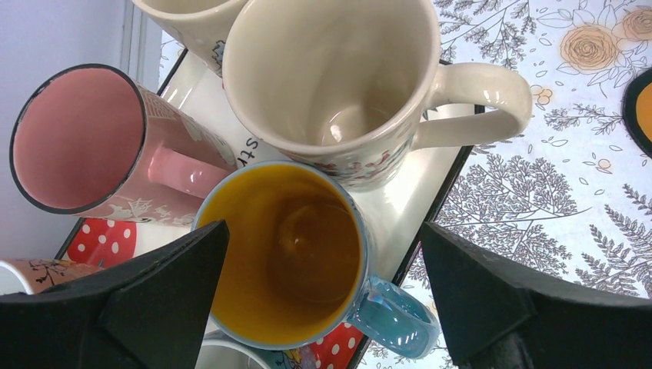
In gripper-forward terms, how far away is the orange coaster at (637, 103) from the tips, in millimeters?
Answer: roughly 119 millimeters
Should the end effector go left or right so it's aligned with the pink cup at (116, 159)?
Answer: left
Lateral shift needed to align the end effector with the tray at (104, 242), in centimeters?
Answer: left by 19.8 centimeters
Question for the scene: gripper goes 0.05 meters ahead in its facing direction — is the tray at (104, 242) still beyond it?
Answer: yes
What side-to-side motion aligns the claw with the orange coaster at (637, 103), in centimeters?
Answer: right by 22.7 centimeters
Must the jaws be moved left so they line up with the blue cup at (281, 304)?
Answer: yes
